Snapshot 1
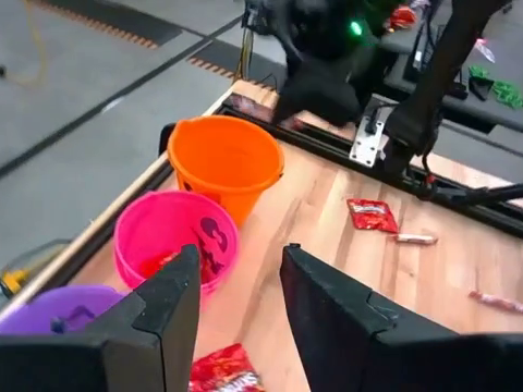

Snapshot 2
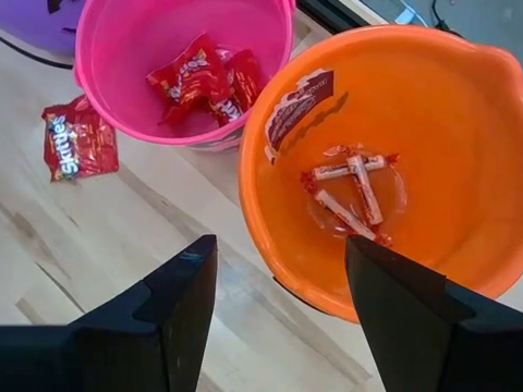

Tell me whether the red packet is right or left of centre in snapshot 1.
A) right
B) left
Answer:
A) right
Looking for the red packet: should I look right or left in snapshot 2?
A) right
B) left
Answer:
B) left
